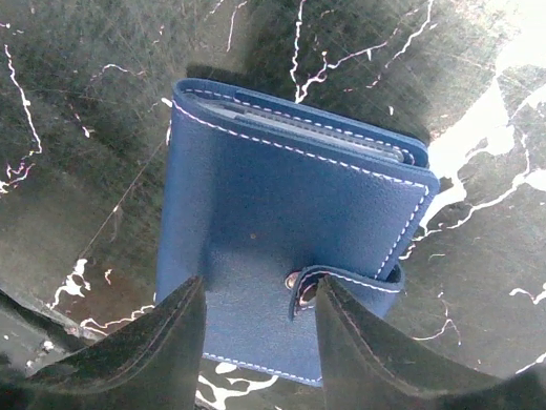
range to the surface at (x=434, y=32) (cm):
11
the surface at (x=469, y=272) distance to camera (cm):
15
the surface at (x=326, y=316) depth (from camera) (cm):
12
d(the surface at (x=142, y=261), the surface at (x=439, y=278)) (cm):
11
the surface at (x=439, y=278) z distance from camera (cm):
16
